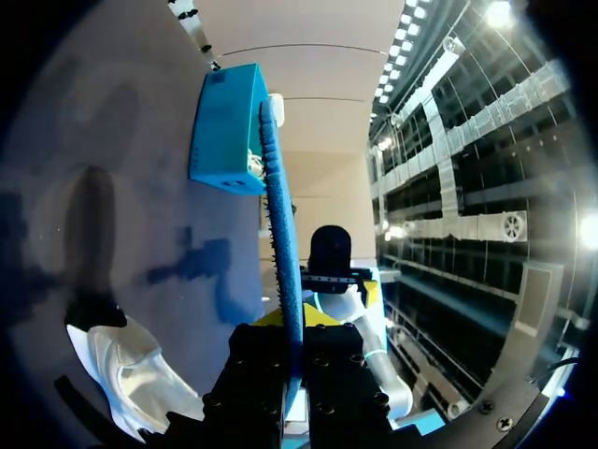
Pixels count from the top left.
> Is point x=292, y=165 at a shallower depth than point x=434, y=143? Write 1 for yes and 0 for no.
1
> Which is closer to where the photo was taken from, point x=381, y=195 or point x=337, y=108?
point x=337, y=108
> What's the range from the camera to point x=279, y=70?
1.58 m
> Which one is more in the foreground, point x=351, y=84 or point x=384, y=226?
point x=351, y=84
